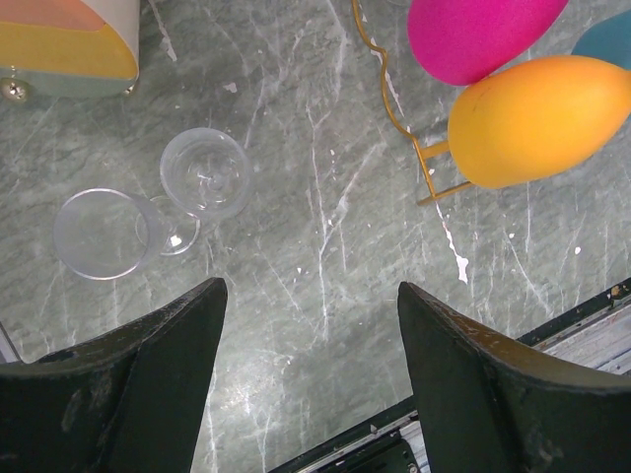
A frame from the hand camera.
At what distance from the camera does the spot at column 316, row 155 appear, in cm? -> Roughly 45.5cm.
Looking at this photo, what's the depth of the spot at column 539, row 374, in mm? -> Roughly 67mm.
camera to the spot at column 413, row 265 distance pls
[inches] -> Roughly 19.1in.
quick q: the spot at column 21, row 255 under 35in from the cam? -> Yes.
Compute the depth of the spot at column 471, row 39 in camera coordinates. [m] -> Roughly 0.248m.
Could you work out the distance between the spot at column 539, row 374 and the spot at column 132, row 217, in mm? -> Roughly 223mm.
